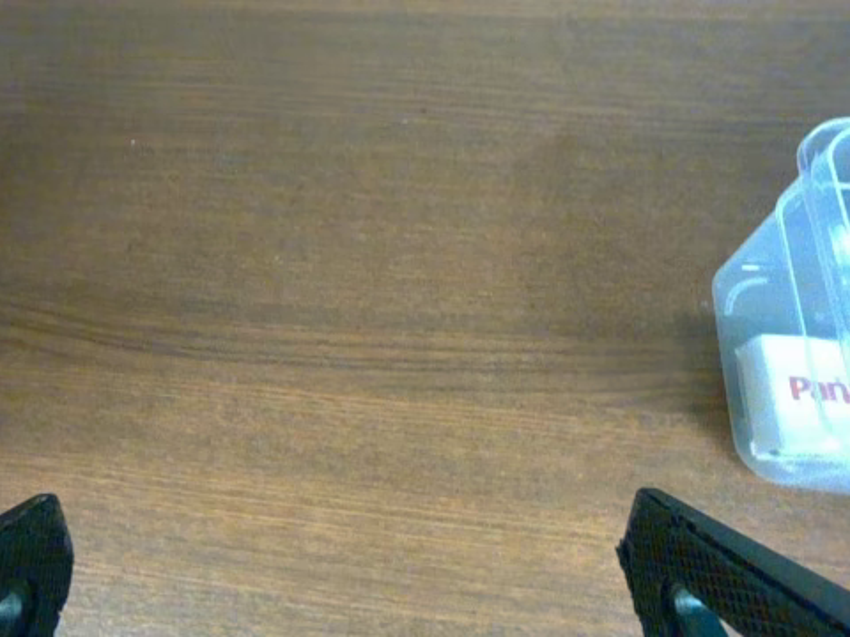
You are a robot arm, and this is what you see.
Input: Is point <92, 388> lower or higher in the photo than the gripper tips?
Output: higher
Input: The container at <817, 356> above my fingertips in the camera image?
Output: yes
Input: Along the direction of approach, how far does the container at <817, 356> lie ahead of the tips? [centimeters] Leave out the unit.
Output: 15.1
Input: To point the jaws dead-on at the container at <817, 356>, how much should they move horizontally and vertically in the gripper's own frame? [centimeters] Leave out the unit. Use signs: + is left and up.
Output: (-20.9, -5.4)
